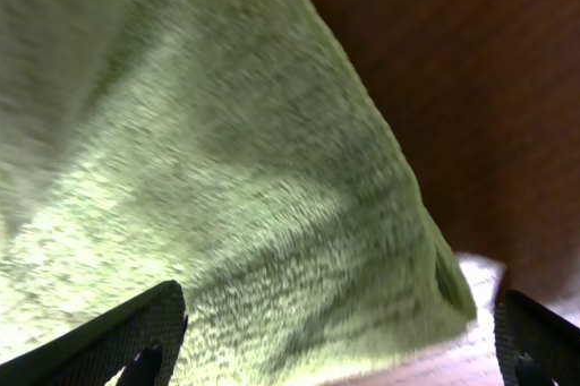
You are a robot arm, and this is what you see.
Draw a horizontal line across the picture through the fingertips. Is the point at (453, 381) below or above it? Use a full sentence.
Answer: The point at (453, 381) appears below the fingertips in the picture.
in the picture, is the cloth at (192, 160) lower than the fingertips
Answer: No.
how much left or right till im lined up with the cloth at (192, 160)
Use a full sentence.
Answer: The side-to-side move that centers the gripper on the cloth at (192, 160) is 4.0cm left.
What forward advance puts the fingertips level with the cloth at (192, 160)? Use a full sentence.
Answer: Ignoring sideways offset, the cloth at (192, 160) is ahead of the fingertips along the approach axis by 2.1cm.
